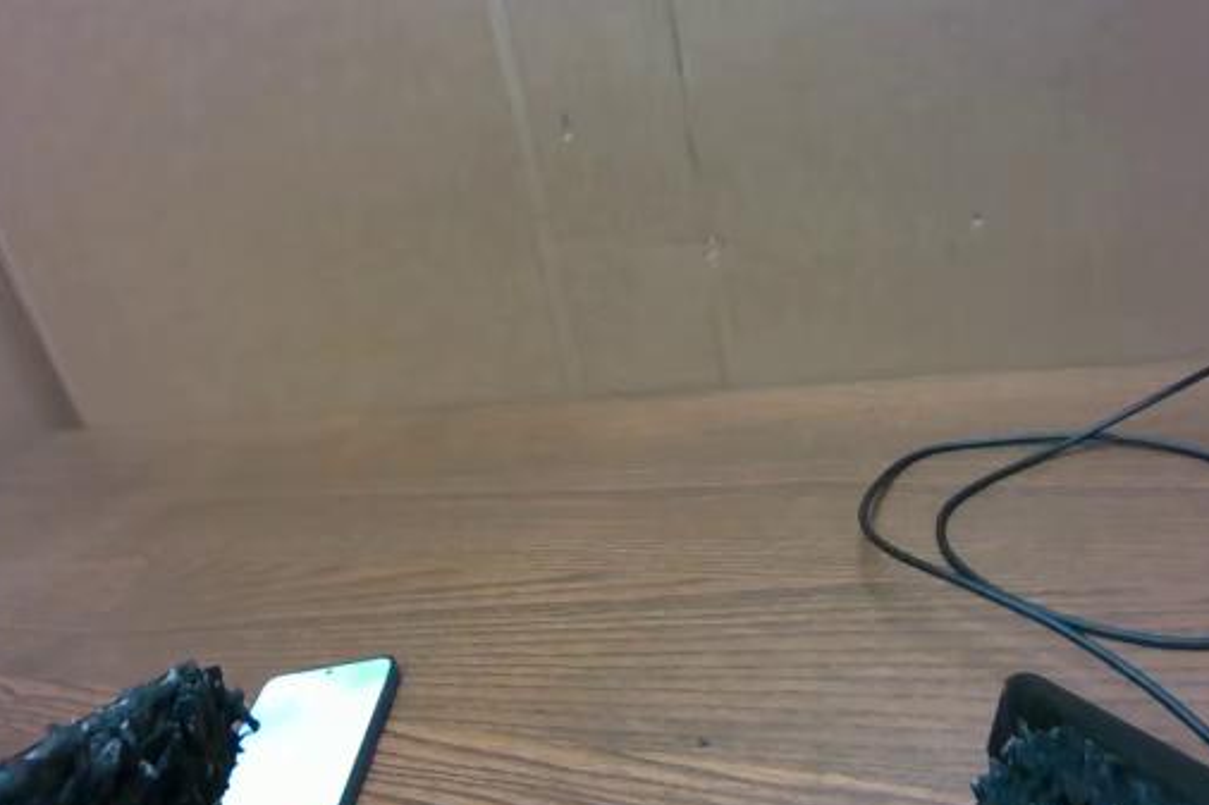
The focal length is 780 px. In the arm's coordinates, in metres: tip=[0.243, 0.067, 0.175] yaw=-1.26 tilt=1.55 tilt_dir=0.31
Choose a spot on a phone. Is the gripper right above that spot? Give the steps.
Phone: at (321, 705)
Where the gripper would land: below the image
Gap right in the image ≈ -0.189 m
Gap up in the image ≈ 0.213 m
Image right, in the arm's axes = (cos(yaw), sin(yaw)) = (cos(-1.26), sin(-1.26)) = (0.306, -0.952)
Image up, in the arm's axes = (-sin(yaw), cos(yaw)) = (0.952, 0.306)
Move = gap right * image right + gap up * image up = -0.189 * (0.306, -0.952) + 0.213 * (0.952, 0.306) = (0.145, 0.245) m
Goal = tip + move = (0.243, 0.067) + (0.145, 0.245) = (0.388, 0.312) m
Distance to move = sqrt(0.145^2 + 0.245^2) = 0.285 m
Lined up (within 0.02 m)? 0.285 >= 0.02, so no
